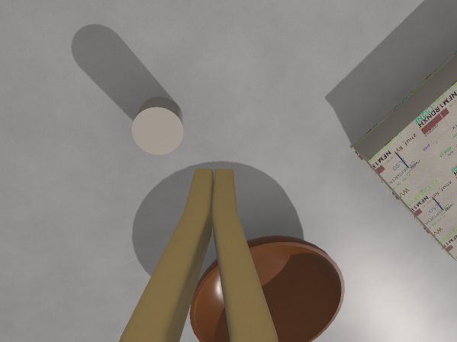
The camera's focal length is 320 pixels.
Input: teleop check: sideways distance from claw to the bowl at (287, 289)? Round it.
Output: right 2 inches
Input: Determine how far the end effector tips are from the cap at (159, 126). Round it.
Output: 3 inches
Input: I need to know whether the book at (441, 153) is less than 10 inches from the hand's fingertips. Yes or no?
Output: yes
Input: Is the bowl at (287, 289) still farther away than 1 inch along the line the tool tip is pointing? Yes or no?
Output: yes
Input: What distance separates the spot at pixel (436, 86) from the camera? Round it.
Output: 10 inches
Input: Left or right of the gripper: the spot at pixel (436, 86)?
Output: right
